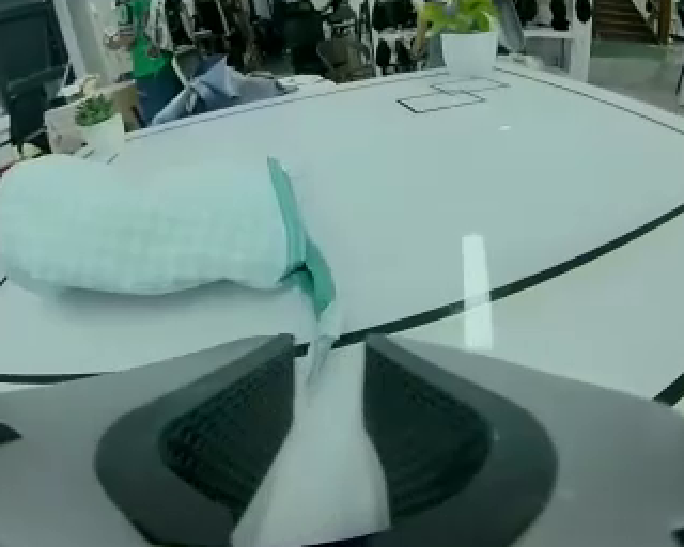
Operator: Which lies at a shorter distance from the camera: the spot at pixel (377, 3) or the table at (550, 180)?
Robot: The table at (550, 180), by the look of it.
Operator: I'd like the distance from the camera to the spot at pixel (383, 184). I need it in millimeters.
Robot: Roughly 234 millimeters from the viewpoint.
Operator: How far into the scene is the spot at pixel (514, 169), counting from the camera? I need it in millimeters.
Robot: I'd estimate 221 millimeters.
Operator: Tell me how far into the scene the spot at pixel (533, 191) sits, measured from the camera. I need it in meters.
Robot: I'd estimate 0.200 meters.
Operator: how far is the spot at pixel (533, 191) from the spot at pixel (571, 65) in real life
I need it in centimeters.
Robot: About 348.3 centimeters.
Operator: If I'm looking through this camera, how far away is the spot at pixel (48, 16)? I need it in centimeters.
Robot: 201.6 centimeters.
